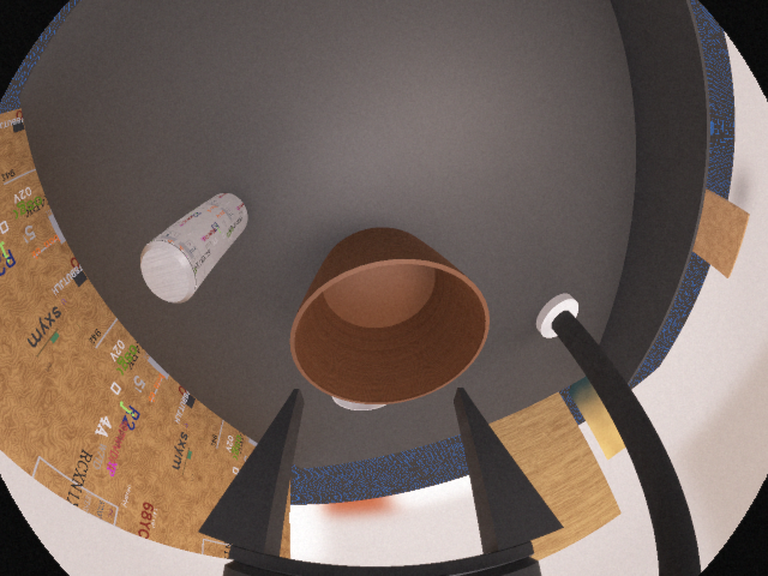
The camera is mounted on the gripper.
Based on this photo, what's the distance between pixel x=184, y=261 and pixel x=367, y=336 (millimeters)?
254
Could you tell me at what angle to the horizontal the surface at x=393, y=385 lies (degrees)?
82
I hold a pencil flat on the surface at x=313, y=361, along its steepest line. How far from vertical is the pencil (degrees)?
8
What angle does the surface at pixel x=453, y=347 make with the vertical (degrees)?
9
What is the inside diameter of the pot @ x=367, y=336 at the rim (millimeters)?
179
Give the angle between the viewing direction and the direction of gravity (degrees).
35
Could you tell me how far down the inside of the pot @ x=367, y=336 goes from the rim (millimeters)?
111
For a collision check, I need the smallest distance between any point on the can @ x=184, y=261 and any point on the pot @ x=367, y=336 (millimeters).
81
